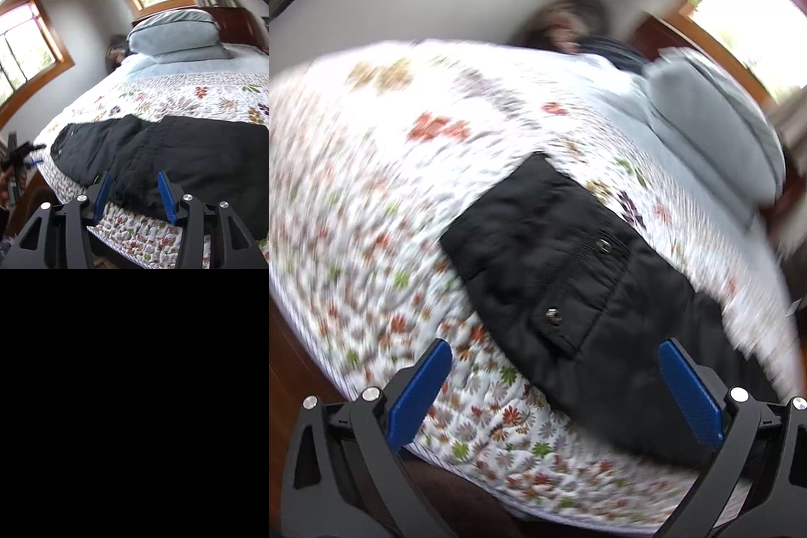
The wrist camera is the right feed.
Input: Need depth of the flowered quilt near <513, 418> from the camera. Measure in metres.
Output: It's about 0.146 m away.
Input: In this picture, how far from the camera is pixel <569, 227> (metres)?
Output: 0.201 m or so.
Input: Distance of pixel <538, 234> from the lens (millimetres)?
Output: It's roughly 184 mm from the lens.
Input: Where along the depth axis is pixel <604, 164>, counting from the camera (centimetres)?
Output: About 42.0 cm.
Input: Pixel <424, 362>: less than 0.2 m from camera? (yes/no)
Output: yes
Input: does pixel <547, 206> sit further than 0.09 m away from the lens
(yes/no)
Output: yes
